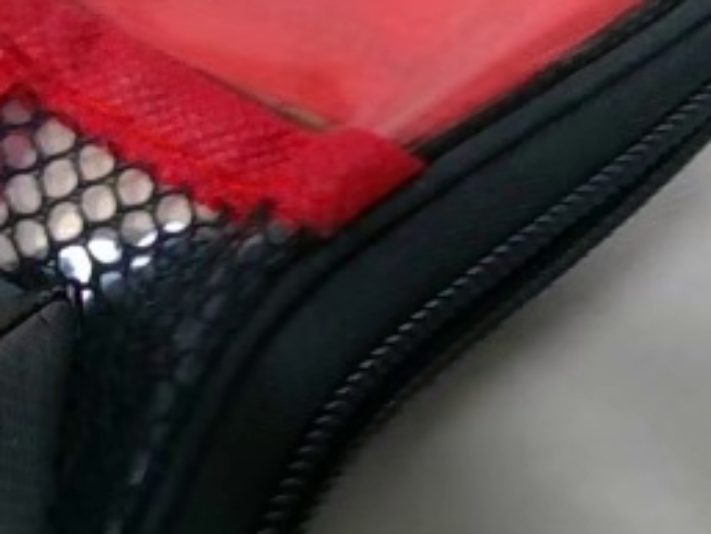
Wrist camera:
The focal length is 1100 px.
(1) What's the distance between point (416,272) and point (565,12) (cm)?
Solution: 3.1 centimetres
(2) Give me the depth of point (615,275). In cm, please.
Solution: 11.7 centimetres
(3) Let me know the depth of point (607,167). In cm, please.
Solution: 9.8 centimetres
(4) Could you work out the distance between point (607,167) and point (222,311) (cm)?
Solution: 3.7 centimetres
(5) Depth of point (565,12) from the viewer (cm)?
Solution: 10.4 centimetres
